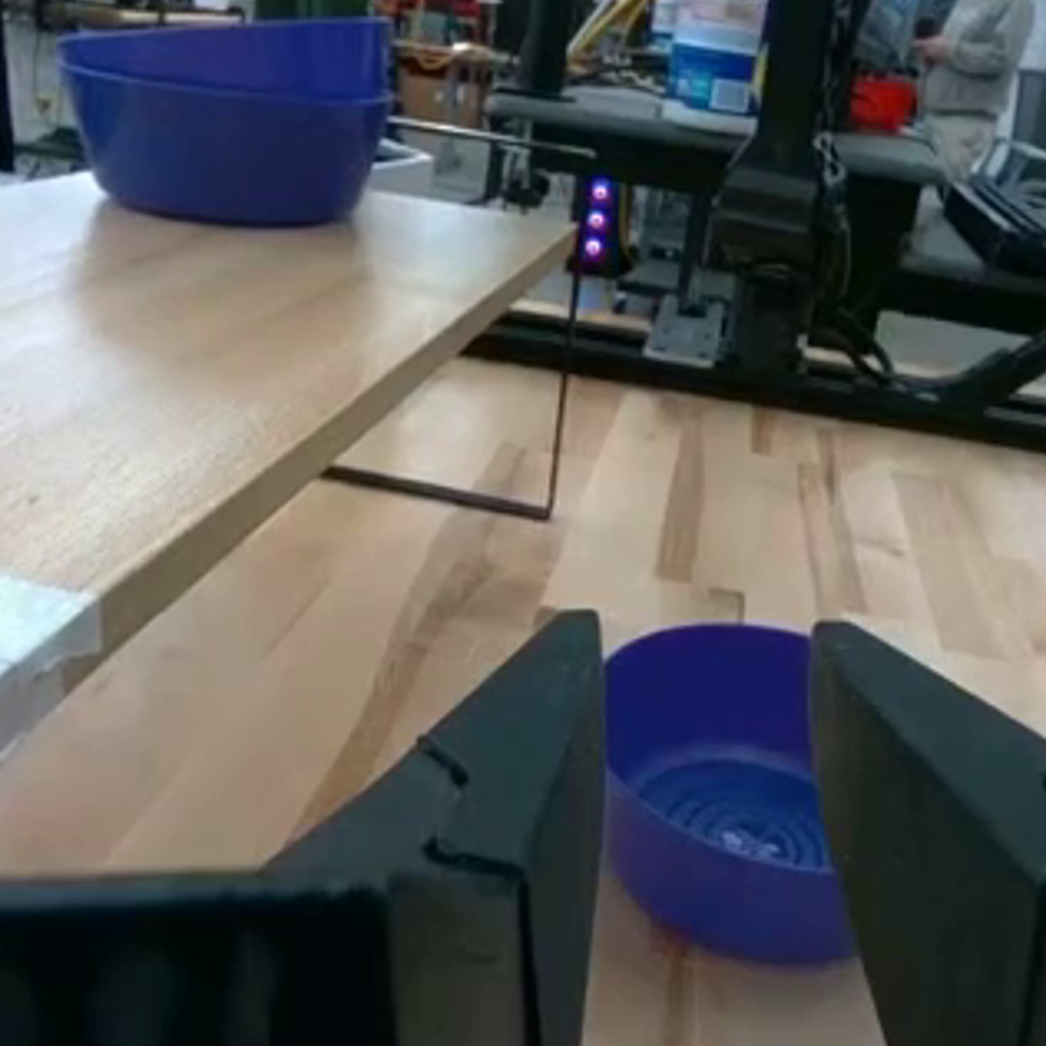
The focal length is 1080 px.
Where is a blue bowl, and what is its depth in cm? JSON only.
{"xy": [316, 57], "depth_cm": 40.8}
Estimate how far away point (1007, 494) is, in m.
0.664
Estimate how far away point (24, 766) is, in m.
0.330
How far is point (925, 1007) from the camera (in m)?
0.078
